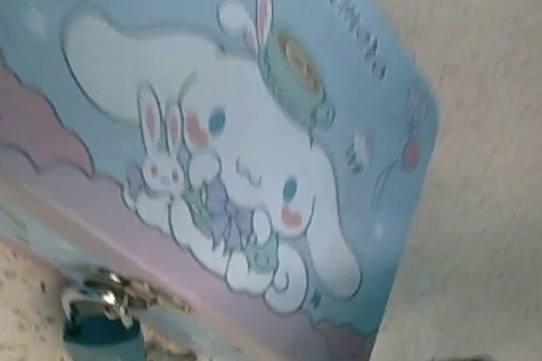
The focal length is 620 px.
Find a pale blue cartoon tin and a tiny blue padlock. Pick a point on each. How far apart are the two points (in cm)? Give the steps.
Pale blue cartoon tin: pixel (149, 85), depth ≈ 15.5 cm
Tiny blue padlock: pixel (103, 347), depth ≈ 19.5 cm
Offset across the image ≈ 7.7 cm
Depth offset = 19.5 − 15.5 = 4.0 cm
Distance = √(offset across the image² + depth offset²) = √(7.7² + 4.0²) = 8.7 cm
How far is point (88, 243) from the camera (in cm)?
15.0
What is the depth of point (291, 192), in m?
0.19
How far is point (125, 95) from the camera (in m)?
0.15
